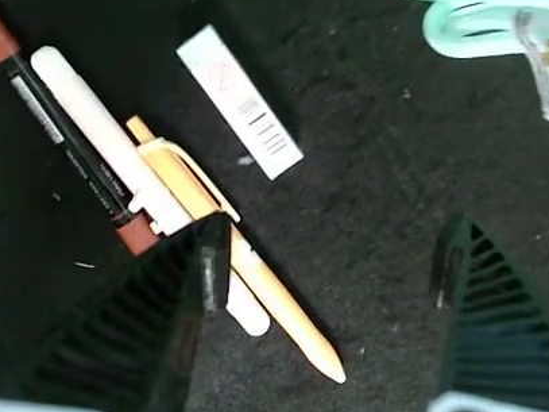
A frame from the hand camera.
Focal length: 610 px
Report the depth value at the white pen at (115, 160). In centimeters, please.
I'd say 23.7 cm.
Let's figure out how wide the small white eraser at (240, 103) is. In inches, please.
I'd estimate 0.7 in.
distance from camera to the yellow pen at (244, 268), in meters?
The depth is 0.252 m.
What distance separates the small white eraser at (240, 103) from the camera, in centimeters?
Looks like 23.8 cm.
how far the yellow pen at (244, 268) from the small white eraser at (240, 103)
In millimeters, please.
Roughly 69 mm in a straight line.
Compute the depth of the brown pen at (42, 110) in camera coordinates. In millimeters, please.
About 234 mm from the camera.
